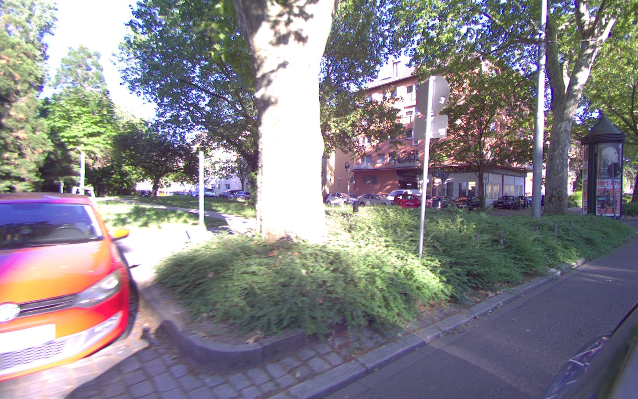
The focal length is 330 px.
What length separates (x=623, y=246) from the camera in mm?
10403

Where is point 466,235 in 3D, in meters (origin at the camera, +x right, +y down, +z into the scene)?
(2.62, 0.67, 5.69)

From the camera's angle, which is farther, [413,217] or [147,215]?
[147,215]

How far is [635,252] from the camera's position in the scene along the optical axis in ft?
30.3

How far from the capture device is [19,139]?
2630cm

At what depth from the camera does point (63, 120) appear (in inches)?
509

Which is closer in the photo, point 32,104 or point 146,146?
point 32,104

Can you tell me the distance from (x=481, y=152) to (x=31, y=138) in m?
37.4

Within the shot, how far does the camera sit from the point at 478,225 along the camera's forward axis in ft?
21.2

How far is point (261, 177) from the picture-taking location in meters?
5.29

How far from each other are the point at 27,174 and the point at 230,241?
29.5m

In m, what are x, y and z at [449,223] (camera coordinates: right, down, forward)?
(2.80, 0.55, 6.84)

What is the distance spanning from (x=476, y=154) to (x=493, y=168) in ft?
6.26

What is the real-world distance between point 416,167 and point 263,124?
39118 mm

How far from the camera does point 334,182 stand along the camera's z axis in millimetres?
55328

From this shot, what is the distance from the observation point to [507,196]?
3644 cm

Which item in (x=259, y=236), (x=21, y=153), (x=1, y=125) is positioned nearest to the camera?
(x=259, y=236)

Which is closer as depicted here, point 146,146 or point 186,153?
point 146,146

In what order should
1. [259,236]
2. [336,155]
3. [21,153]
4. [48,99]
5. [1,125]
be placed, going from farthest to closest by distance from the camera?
[336,155] > [21,153] > [1,125] > [48,99] > [259,236]

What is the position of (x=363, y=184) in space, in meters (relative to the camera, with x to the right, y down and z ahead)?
(7.12, -1.55, 48.34)

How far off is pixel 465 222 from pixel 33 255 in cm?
756

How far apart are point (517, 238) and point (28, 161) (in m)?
32.6

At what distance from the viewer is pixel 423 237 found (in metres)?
5.19
